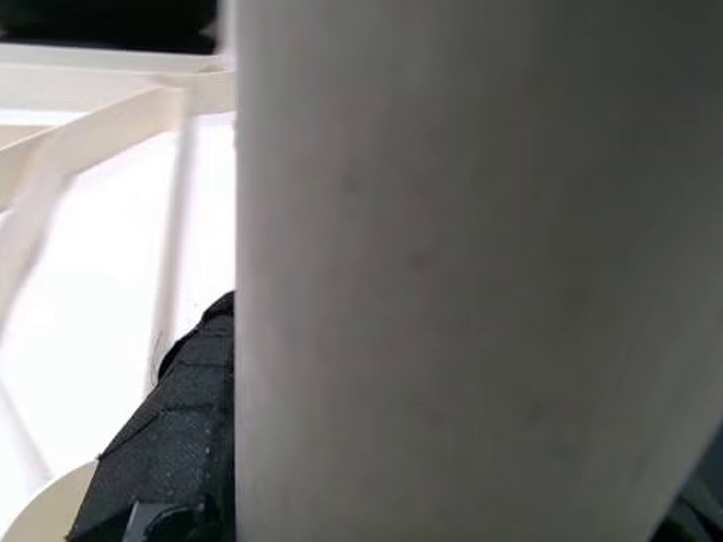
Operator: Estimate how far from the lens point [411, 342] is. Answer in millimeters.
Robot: I'd estimate 53 mm.
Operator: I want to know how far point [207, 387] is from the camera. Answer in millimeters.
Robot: Estimated at 68 mm.
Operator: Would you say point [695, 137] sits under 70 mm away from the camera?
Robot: yes
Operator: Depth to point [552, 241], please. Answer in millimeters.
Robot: About 48 mm from the camera.
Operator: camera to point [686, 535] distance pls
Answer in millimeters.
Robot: Maybe 65 mm.
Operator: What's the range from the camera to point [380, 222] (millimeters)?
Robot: Maybe 49 mm.
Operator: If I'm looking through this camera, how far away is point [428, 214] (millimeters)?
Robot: Maybe 48 mm.
